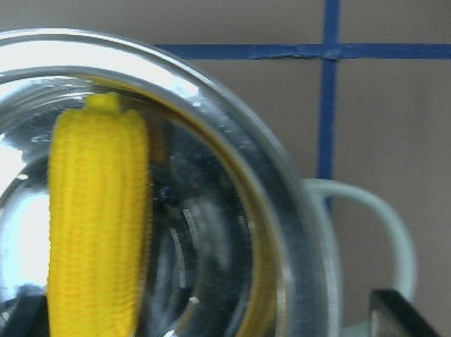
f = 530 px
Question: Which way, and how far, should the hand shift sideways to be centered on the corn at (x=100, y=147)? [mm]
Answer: That's 45 mm left.

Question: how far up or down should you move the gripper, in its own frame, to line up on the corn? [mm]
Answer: Shift 32 mm up to line up.

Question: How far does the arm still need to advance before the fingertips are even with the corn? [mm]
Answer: 101 mm along the approach axis.

